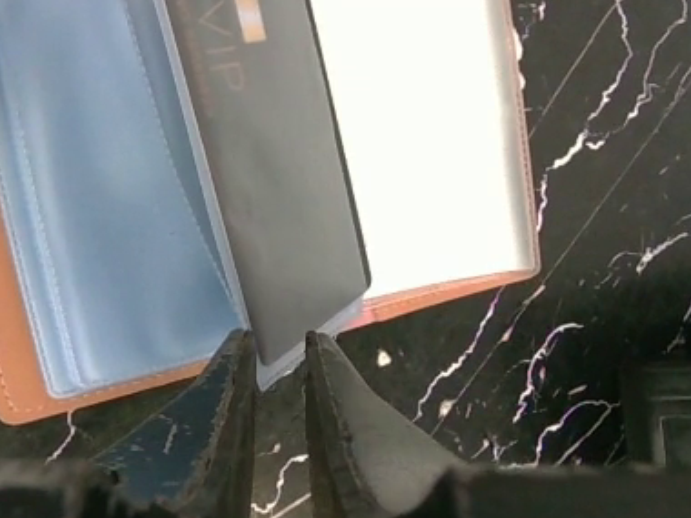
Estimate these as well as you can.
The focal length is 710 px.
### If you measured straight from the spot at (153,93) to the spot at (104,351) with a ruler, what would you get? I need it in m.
~0.061m

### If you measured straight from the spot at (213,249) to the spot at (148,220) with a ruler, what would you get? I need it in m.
~0.022m

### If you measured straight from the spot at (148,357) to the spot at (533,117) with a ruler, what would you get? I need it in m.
~0.141m

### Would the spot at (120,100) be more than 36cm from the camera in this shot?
no

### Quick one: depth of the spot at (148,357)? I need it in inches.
~6.6in

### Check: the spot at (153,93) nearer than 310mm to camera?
yes

